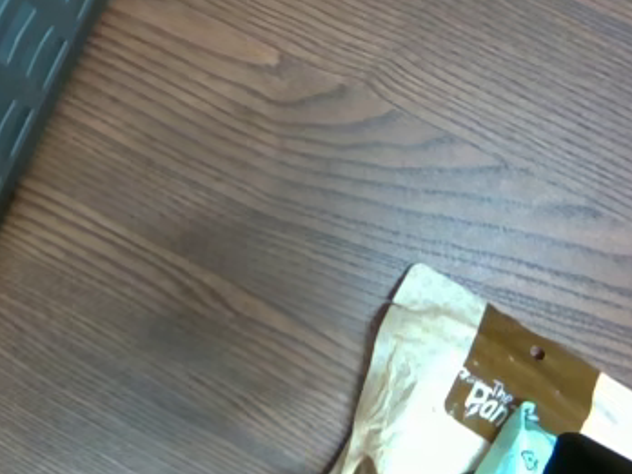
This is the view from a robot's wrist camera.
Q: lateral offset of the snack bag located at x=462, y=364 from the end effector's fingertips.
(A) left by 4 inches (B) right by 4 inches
B
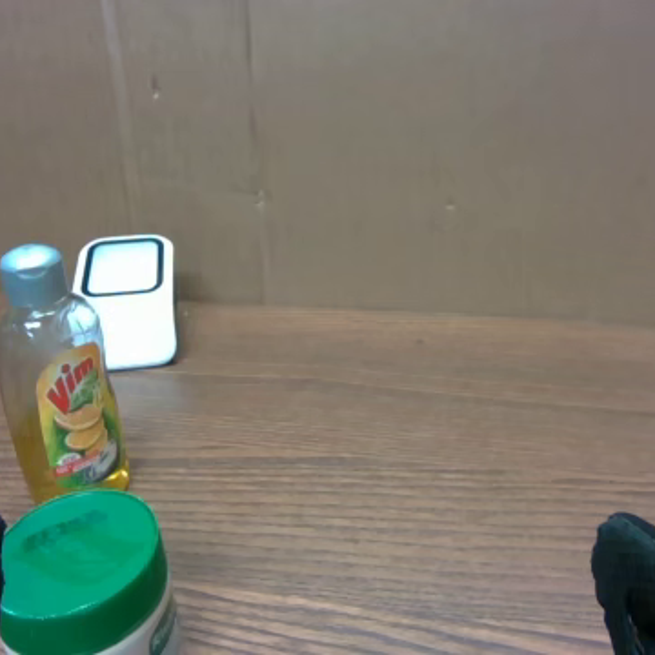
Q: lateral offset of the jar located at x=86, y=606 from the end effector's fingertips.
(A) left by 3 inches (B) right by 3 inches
A
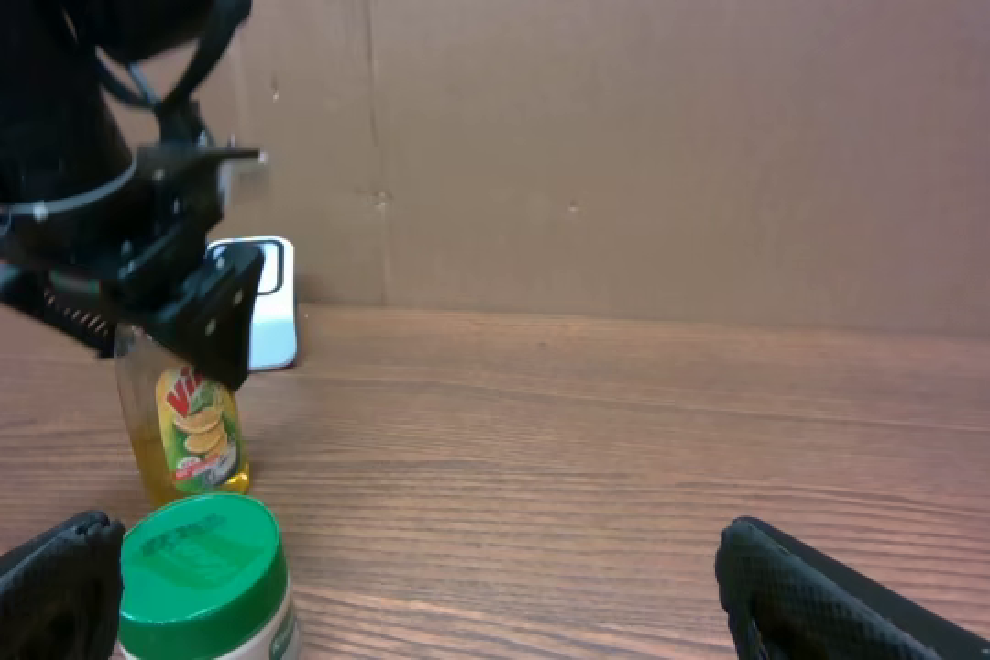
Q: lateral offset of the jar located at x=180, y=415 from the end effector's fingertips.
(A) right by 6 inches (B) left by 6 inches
B
